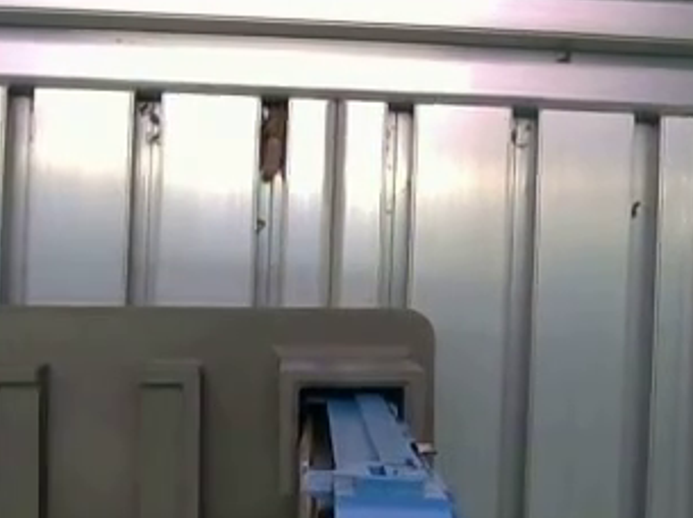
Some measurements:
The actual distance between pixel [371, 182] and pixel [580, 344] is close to 8.5 cm.
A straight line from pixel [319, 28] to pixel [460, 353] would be 11.3 cm long.
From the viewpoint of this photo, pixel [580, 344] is 29.2 cm away.
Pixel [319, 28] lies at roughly 28.7 cm from the camera.
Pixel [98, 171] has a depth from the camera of 28.2 cm.
